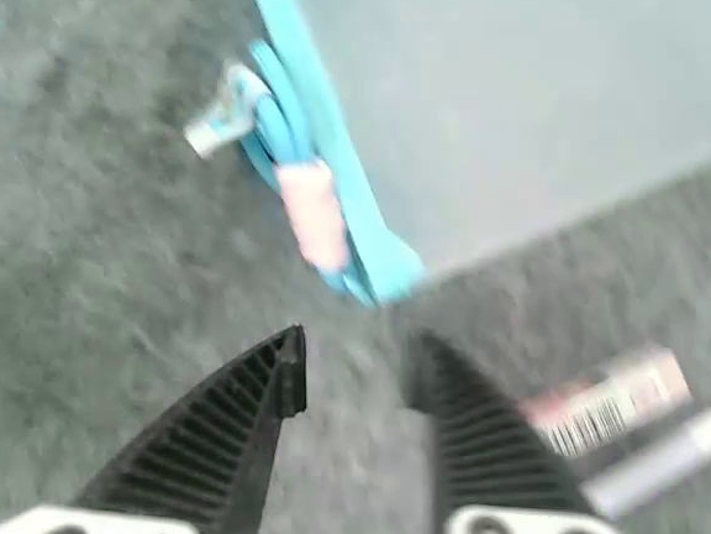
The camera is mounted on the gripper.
From where the picture was taken, the spot at 212,184 is about 19 cm away.
distance from the spot at 578,380 to the spot at 600,204 is roughly 6 cm
From the lens, the barcoded stick located at 614,396 is about 19 cm away.
Looking through the camera, the spot at 535,403 is about 21 cm away.
